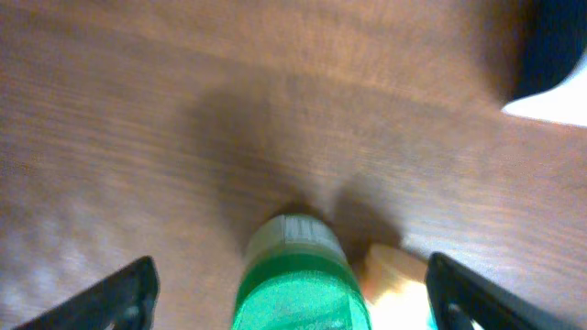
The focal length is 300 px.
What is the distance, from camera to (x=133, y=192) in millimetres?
209

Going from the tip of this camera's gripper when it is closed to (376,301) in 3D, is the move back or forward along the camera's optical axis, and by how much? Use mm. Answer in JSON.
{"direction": "forward", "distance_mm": 80}

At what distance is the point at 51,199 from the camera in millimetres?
208

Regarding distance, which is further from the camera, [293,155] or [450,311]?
[293,155]

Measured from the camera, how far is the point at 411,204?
21.7cm

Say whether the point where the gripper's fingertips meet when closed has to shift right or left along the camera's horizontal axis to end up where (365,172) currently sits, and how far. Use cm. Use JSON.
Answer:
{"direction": "right", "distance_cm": 5.1}

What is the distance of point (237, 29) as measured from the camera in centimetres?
19.3

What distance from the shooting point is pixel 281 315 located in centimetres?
13.0

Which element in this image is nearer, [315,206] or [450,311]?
[450,311]

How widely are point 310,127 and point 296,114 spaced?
0.52 inches

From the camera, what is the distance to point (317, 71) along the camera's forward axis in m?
0.199

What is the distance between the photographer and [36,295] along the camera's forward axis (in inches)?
8.62

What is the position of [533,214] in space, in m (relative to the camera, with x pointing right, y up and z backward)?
(0.180, -0.037, -0.222)

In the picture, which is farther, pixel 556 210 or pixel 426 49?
pixel 556 210

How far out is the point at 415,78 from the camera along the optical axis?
202 millimetres

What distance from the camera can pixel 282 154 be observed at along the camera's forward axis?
0.683 feet

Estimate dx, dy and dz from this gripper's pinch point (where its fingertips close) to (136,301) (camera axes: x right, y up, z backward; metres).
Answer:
(-0.043, -0.004, 0.012)

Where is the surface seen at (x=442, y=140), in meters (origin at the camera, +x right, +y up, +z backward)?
(0.105, 0.018, -0.210)

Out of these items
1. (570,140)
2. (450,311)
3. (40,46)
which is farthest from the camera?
(570,140)

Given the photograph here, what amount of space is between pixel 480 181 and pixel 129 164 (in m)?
0.251

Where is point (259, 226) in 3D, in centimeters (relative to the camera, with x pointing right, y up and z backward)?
(-2.6, -4.4, -21.6)

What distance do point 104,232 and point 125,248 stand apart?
19 millimetres

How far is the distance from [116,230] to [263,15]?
0.182 metres

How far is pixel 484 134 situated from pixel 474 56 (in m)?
0.054

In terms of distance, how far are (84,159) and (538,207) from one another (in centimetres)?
33.1

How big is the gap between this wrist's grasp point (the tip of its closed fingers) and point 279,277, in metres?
0.037

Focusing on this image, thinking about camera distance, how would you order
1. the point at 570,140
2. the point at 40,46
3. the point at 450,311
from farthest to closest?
the point at 570,140, the point at 40,46, the point at 450,311
